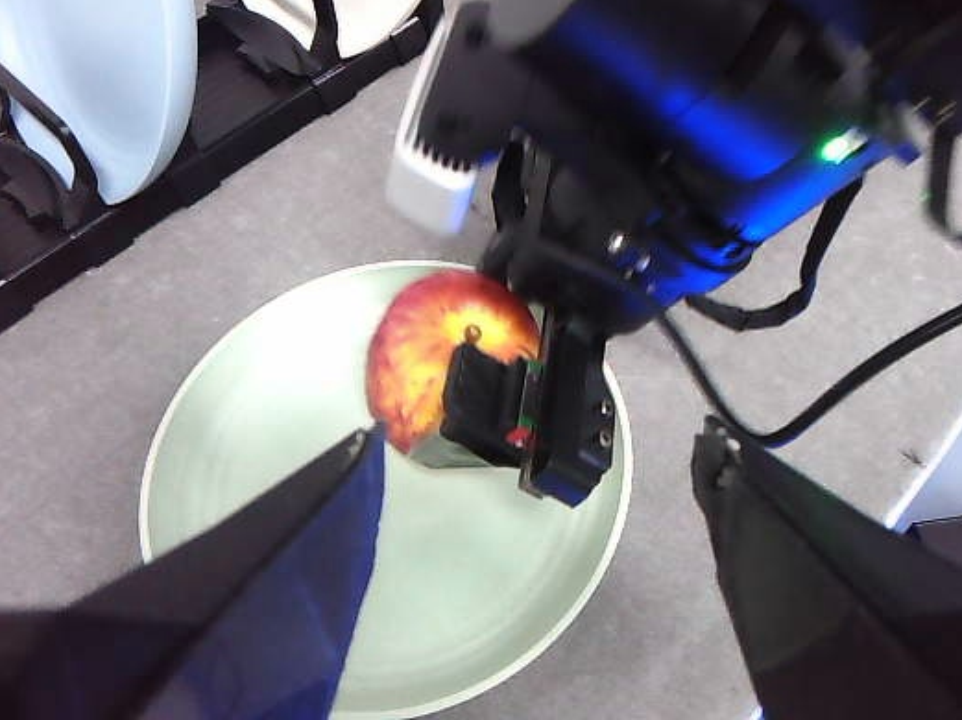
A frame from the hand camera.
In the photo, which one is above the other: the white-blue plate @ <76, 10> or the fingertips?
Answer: The white-blue plate @ <76, 10>
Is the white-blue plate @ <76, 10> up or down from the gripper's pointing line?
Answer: Up
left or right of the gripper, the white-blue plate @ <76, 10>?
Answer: Left
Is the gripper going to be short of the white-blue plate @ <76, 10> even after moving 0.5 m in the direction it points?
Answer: No
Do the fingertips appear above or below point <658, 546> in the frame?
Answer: Above
